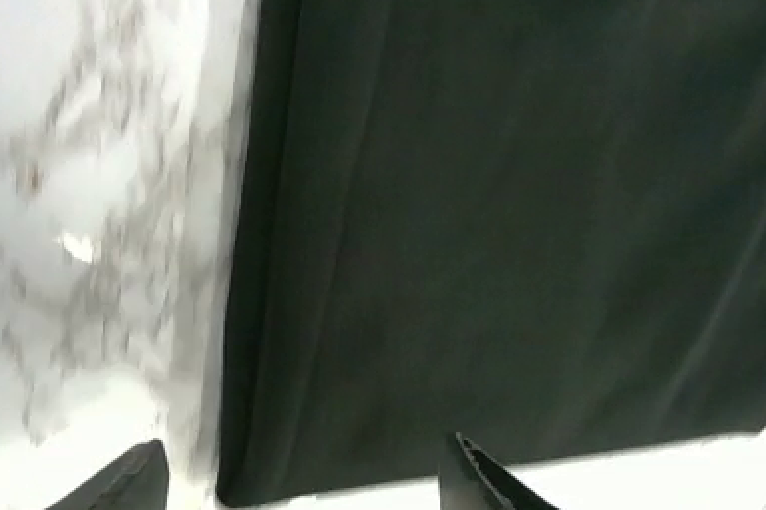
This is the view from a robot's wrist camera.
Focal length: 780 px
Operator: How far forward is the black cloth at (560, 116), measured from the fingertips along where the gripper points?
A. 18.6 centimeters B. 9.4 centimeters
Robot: B.
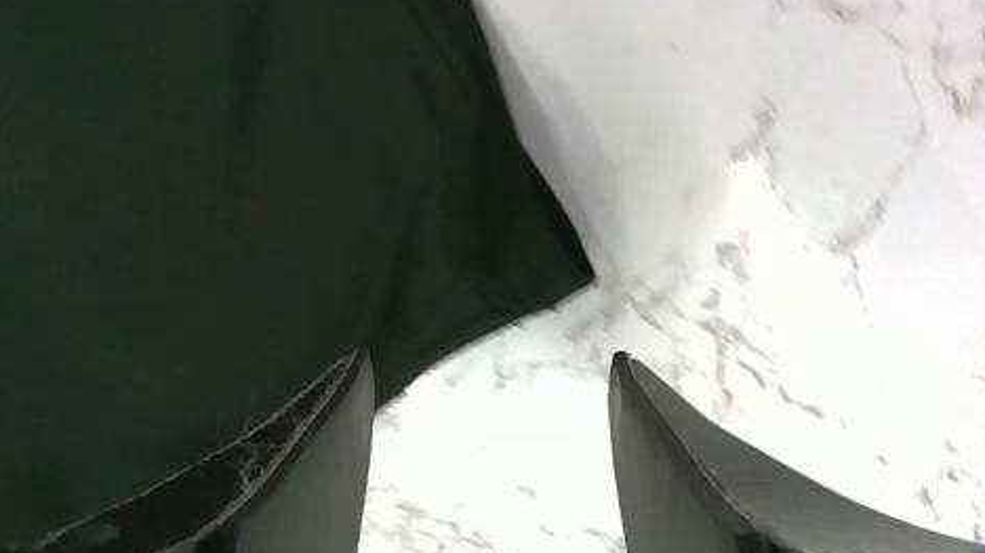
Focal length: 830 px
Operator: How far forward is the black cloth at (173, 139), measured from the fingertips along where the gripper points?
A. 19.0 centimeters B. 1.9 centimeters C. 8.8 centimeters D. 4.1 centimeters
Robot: C.
